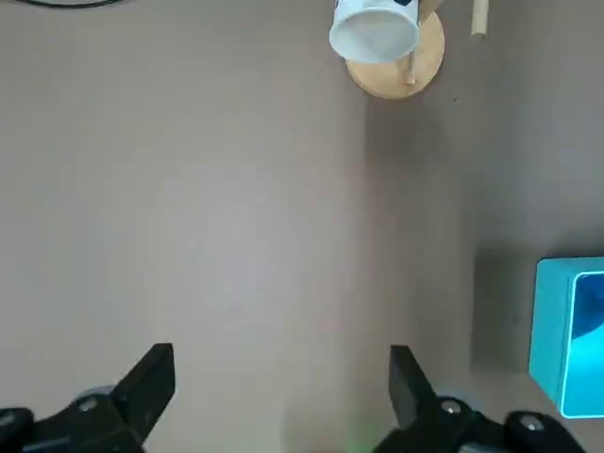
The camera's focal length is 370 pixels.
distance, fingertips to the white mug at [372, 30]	334 mm.
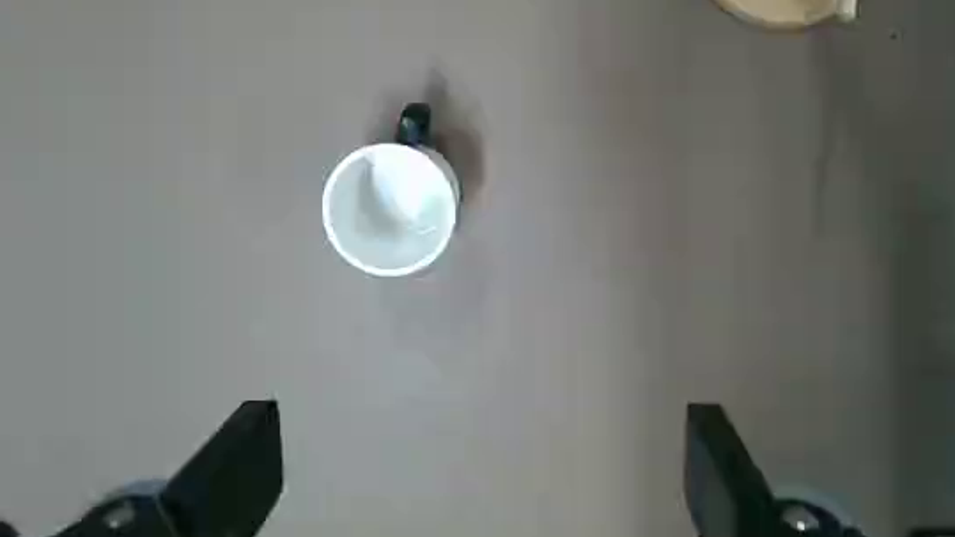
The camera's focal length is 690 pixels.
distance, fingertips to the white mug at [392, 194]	432 mm.
